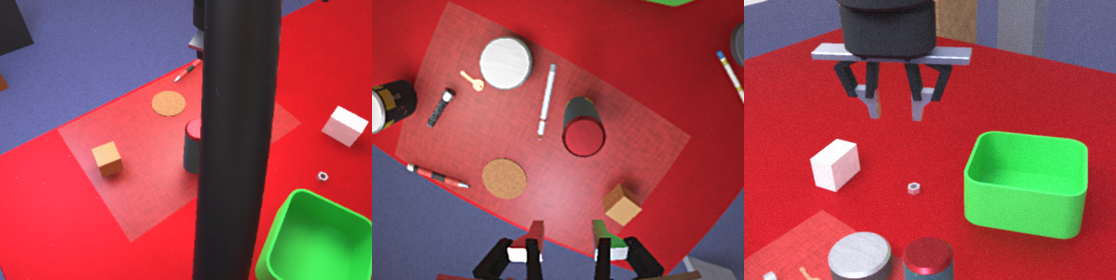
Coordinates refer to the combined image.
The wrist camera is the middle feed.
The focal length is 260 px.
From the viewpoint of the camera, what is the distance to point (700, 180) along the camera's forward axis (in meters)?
0.47

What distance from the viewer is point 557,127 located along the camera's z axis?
441mm

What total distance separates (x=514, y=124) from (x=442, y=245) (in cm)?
138.3

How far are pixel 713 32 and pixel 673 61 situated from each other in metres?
0.10

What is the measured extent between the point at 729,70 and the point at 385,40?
64.8cm

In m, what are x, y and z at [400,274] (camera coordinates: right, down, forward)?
(-1.257, 1.079, 1.602)

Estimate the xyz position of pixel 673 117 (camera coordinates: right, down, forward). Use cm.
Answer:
(20.7, -3.9, 42.5)

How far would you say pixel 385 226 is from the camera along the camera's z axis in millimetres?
1425

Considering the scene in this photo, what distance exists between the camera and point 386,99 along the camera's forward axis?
34.1cm

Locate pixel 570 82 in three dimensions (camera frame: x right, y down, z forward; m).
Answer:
(0.020, -0.093, 0.414)

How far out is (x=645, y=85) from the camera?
409 millimetres

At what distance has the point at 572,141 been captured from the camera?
0.31 meters

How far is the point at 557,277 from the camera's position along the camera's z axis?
4.814ft

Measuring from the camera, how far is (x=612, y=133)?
17.35 inches

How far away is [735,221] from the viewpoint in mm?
1288
